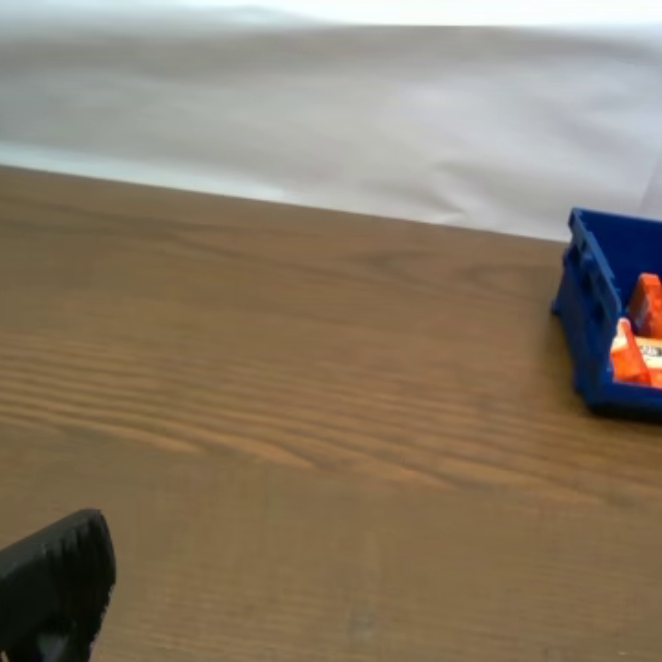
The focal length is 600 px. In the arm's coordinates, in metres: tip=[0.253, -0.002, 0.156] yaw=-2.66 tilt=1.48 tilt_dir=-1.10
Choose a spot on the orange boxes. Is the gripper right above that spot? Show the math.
Orange boxes: pixel (650, 341)
Where the gripper would land: below the picture
Gap right in the picture ≈ 0.183 m
Gap up in the picture ≈ 0.304 m
Picture right, in the arm's axes = (cos(yaw), sin(yaw)) = (cos(-2.66), sin(-2.66)) = (-0.886, -0.463)
Picture up, in the arm's axes = (-sin(yaw), cos(yaw)) = (0.463, -0.886)
Move = gap right × picture right + gap up × picture up = 0.183 × (-0.886, -0.463) + 0.304 × (0.463, -0.886) = (-0.021, -0.354) m
Target = tip + move = (0.253, -0.002) + (-0.021, -0.354) = (0.232, -0.356) m
Length of the move = √((-0.021)² + (-0.354)²) = 0.355 m
Lined up (within 0.02 m)? 0.355 ≥ 0.02, so no
